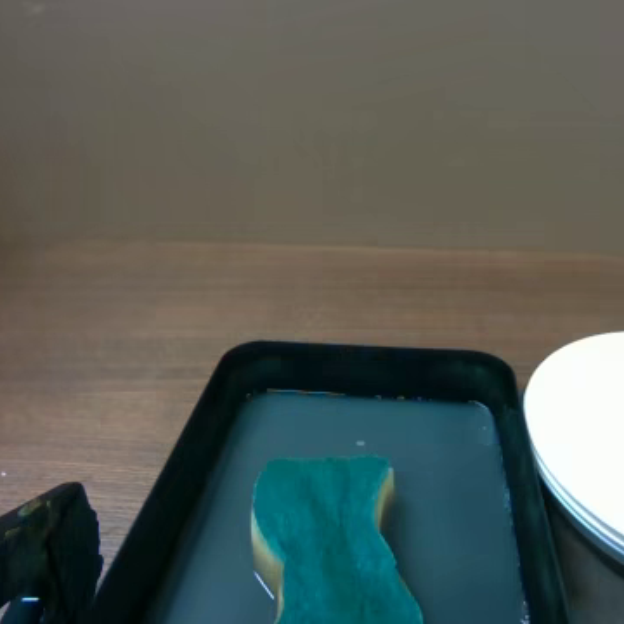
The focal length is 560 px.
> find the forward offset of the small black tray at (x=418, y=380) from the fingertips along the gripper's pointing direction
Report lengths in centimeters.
24.9 cm
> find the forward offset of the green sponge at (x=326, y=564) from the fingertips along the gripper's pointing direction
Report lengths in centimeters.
9.8 cm
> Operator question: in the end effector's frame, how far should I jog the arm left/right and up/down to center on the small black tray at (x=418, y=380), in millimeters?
right by 27 mm and down by 134 mm
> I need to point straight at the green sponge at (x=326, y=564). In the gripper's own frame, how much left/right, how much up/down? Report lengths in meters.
left by 0.022 m and down by 0.130 m
